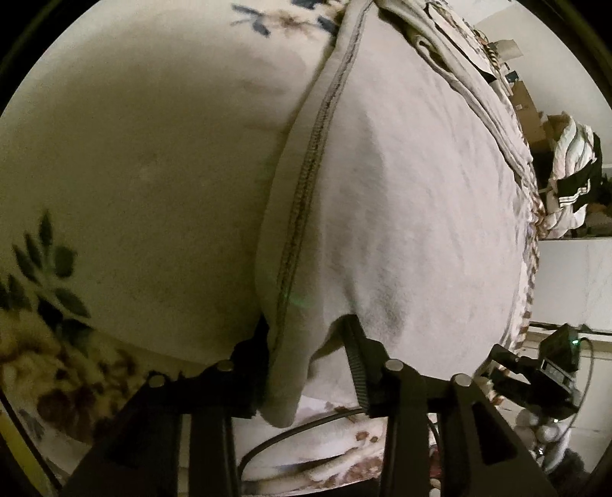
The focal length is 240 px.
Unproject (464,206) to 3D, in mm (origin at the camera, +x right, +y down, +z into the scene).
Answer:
(142, -48, 174)

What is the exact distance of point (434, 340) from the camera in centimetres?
17.2

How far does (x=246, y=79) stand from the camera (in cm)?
10.2

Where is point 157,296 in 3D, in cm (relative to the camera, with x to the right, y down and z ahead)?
(-7.4, 1.8, 9.9)

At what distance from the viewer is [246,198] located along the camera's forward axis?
0.11 m

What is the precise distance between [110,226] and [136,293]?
0.121ft

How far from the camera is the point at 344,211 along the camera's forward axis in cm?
11.9

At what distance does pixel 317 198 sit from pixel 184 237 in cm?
6.6

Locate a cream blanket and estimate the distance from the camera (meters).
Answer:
(153, 153), 0.091 meters

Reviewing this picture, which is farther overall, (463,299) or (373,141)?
(463,299)

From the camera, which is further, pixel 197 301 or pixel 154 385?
pixel 197 301

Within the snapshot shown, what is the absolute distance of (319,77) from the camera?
114 mm

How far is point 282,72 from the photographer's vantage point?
0.11 metres

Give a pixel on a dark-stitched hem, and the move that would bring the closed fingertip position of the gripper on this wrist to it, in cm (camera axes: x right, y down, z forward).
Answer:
(306,172), offset (0.0, -7.5, -2.7)

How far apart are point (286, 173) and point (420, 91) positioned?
0.16 metres

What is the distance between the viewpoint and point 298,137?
0.11 metres

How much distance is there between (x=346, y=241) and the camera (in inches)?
4.71

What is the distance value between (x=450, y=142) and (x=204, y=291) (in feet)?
0.74

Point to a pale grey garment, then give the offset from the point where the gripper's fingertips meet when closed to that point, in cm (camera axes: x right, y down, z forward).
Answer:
[402,191], offset (5.9, -7.7, 0.3)

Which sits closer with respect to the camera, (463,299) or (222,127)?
(222,127)
